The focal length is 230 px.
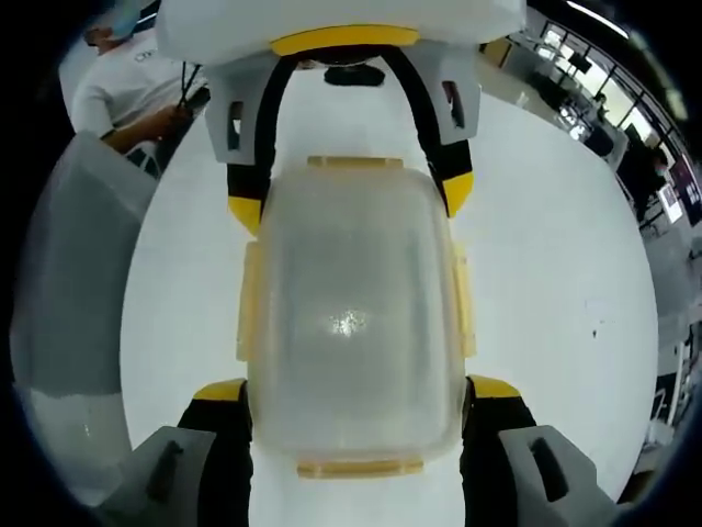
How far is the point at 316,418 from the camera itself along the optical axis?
0.326 feet

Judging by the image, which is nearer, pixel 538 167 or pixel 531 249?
pixel 531 249

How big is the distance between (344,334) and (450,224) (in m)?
0.159

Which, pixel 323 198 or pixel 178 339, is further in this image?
pixel 178 339

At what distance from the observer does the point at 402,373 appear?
10.8 cm

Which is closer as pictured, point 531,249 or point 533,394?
point 533,394

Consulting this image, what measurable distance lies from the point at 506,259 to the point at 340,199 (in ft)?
0.599

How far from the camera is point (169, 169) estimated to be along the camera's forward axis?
226 millimetres

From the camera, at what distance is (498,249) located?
20.8cm

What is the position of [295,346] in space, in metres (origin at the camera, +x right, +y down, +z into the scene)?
(-0.030, 0.039, 0.112)

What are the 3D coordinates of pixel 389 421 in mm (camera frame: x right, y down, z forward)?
(18, 77, 99)

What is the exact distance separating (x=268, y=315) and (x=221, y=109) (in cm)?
10.9

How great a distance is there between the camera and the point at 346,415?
0.100 metres

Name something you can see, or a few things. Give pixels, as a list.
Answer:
- white shirt (132, 88)

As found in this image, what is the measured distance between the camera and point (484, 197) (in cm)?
22.9

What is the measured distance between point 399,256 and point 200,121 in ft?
1.293

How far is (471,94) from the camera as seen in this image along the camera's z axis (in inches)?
2.68

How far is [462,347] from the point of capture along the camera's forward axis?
11.6 cm
